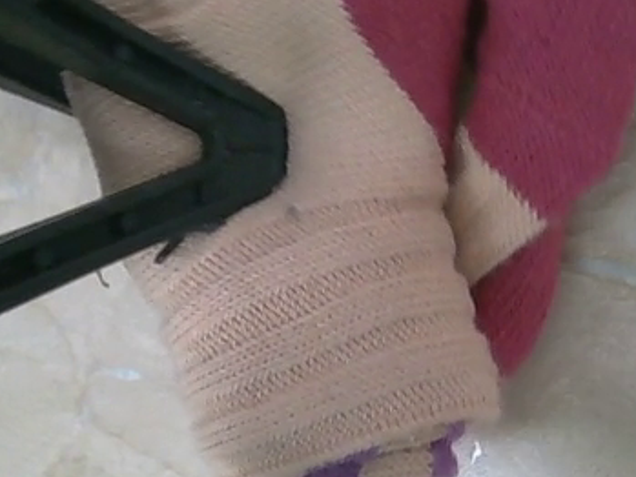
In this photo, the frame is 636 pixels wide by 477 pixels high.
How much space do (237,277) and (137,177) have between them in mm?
24

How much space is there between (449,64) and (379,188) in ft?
0.080

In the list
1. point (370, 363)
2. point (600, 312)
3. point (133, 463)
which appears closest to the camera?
point (370, 363)

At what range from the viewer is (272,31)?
116 millimetres

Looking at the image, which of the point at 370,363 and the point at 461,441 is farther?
the point at 461,441

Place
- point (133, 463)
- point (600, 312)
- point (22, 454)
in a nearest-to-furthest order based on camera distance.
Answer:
1. point (600, 312)
2. point (133, 463)
3. point (22, 454)

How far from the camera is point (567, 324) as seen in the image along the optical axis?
13.2 centimetres

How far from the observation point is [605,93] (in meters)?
0.116

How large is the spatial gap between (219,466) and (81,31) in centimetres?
7.1

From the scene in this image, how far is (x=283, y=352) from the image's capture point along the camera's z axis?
0.367 feet

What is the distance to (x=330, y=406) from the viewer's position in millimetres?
108

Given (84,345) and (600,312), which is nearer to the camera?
(600,312)

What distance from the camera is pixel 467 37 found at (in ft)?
0.419

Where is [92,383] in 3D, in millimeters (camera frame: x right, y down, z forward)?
(-63, 40, 196)

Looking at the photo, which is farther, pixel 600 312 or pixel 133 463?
pixel 133 463

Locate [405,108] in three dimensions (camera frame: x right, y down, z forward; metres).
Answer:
(0.014, -0.021, 0.118)

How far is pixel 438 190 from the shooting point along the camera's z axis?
120mm

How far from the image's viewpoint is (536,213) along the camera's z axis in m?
0.119

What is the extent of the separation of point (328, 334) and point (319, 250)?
1.4cm

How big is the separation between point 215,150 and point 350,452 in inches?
2.08

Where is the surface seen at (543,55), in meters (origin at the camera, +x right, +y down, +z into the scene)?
(0.036, -0.029, 0.117)

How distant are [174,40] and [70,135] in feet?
0.328

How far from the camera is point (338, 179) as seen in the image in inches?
4.64
